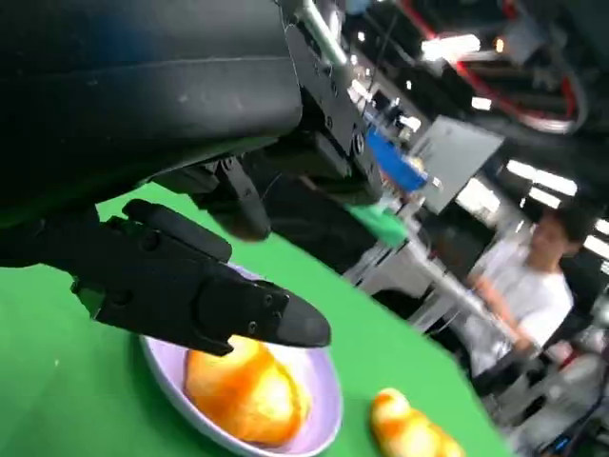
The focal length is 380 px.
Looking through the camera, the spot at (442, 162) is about 1.57 m away.
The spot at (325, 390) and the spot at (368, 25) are 5.54 m apart.
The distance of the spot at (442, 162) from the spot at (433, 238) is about 0.34 m.
